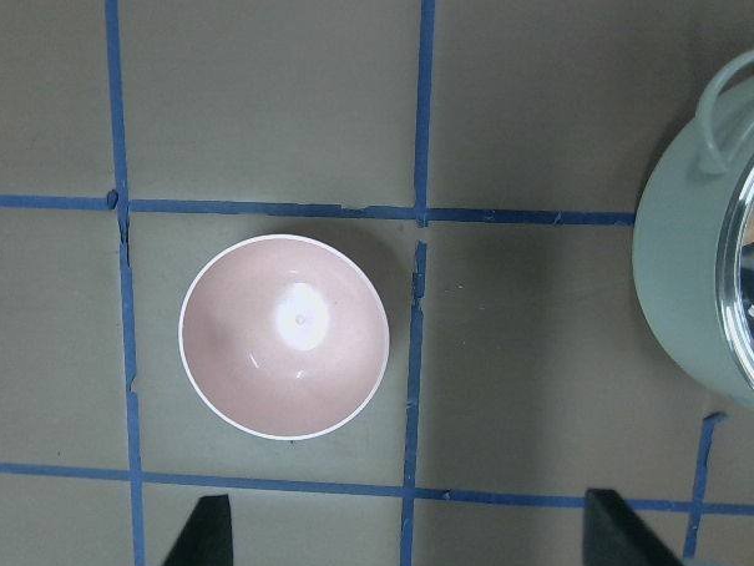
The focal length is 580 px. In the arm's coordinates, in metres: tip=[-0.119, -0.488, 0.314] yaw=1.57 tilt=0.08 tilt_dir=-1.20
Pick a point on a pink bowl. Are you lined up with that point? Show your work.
Pink bowl: pixel (284, 324)
Spot straight below the gripper: (406, 317)
Gap right in the image ≈ -0.098 m
Gap up in the image ≈ -0.004 m
Image right, in the arm's axes = (cos(yaw), sin(yaw)) = (cos(1.57), sin(1.57)) = (0.001, 1.000)
Image up, in the arm's axes = (-sin(yaw), cos(yaw)) = (-1.000, 0.001)
Move = gap right * image right + gap up * image up = -0.098 * (0.001, 1.000) + (-0.004) * (-1.000, 0.001) = (0.004, -0.098) m
Target = tip + move = (-0.119, -0.488) + (0.004, -0.098) = (-0.115, -0.586) m
Distance to move = sqrt(0.004^2 + (-0.098)^2) = 0.098 m
Lined up (within 0.02 m)? 0.098 >= 0.02, so no
